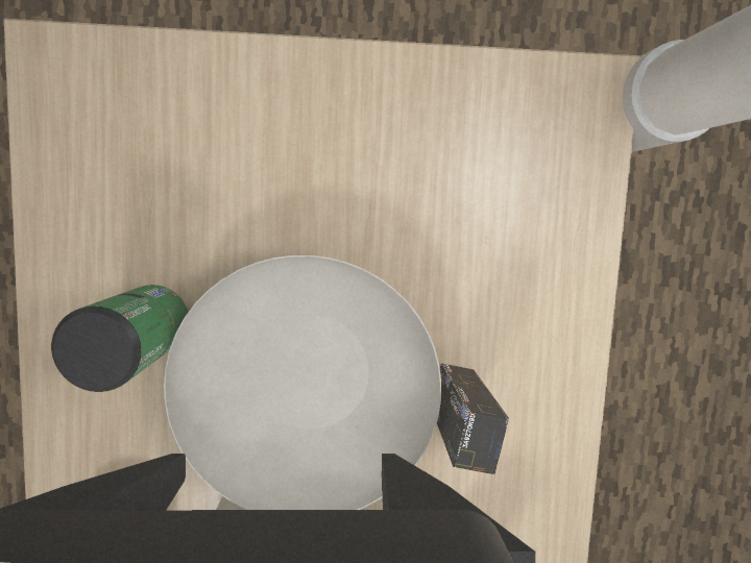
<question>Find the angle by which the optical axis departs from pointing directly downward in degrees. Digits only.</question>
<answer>8</answer>
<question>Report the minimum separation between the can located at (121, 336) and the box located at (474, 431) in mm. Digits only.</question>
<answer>250</answer>
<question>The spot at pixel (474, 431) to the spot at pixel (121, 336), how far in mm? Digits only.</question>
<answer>274</answer>
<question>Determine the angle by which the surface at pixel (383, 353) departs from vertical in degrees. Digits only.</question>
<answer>61</answer>
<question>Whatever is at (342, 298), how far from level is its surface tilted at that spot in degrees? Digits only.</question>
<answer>31</answer>
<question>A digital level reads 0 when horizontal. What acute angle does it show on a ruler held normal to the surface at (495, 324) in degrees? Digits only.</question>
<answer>90</answer>
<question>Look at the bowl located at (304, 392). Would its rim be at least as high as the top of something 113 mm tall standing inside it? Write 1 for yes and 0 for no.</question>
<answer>0</answer>
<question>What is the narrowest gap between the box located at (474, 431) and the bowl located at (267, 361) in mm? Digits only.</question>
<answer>5</answer>
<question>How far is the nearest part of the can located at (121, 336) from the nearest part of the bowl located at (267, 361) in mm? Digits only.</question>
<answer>4</answer>
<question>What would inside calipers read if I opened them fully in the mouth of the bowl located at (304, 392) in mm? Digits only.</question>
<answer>240</answer>
